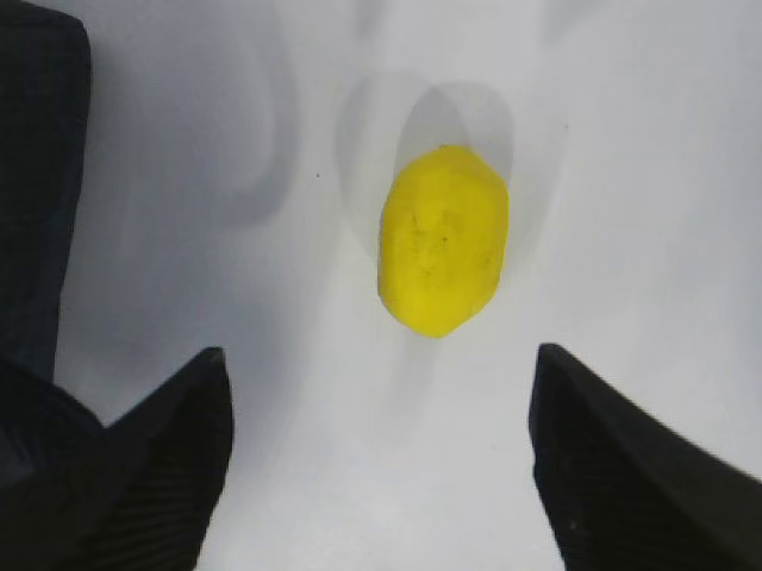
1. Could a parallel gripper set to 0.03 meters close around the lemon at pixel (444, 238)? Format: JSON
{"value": false}
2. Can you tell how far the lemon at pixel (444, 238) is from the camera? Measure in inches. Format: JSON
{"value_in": 7.6}
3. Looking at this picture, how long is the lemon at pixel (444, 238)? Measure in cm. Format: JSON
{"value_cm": 6.8}
